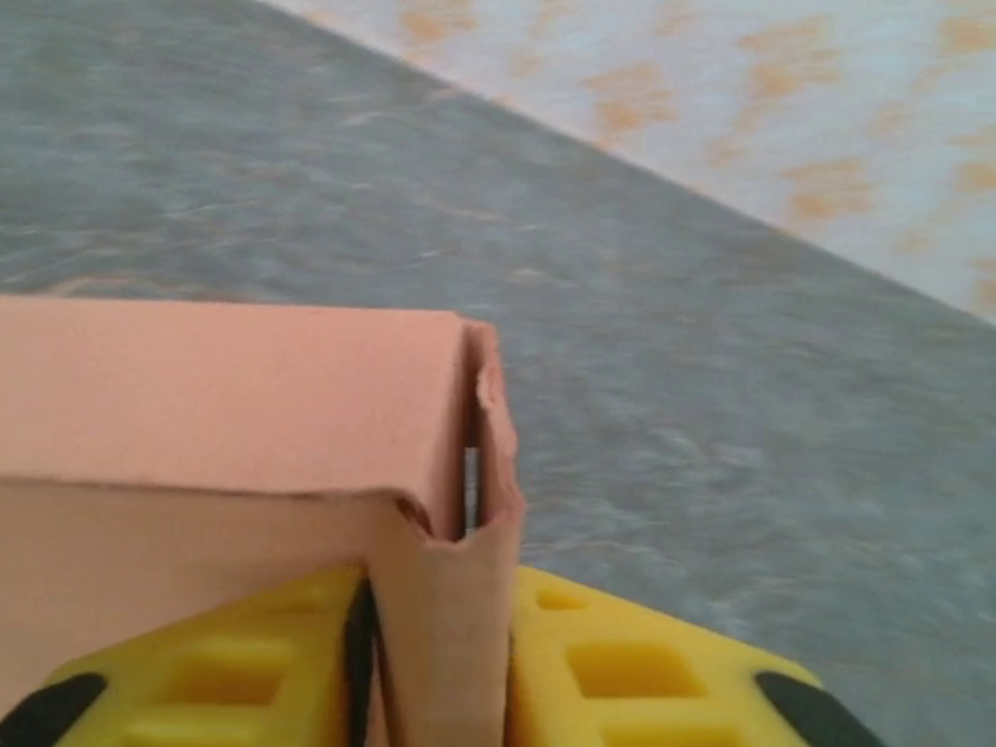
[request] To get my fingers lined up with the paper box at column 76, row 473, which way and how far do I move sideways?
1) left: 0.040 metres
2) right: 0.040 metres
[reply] 1)
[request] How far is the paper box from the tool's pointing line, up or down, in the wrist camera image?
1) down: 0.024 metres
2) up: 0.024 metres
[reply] 2)
